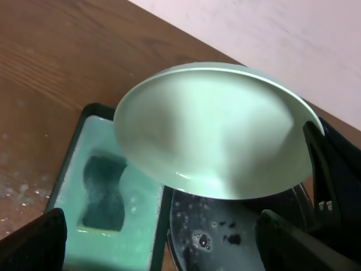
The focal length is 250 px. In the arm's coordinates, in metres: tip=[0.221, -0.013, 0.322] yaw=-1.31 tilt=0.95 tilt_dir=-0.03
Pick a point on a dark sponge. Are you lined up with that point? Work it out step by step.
Dark sponge: at (104, 192)
Going straight down, the gripper lands at: (81, 242)
Offset right in the picture: about 0.027 m
Offset up in the picture: about 0.079 m
Picture right, in the arm's axes = (cos(yaw), sin(yaw)) = (cos(-1.31), sin(-1.31)) = (0.258, -0.966)
Picture up, in the arm's axes = (-sin(yaw), cos(yaw)) = (0.966, 0.258)
Move = offset right * picture right + offset up * picture up = 0.027 * (0.258, -0.966) + 0.079 * (0.966, 0.258) = (0.083, -0.006) m
Target = tip + move = (0.221, -0.013) + (0.083, -0.006) = (0.304, -0.019) m
Distance to move = sqrt(0.083^2 + (-0.006)^2) = 0.083 m
Lined up (within 0.02 m)? 0.083 >= 0.02, so no
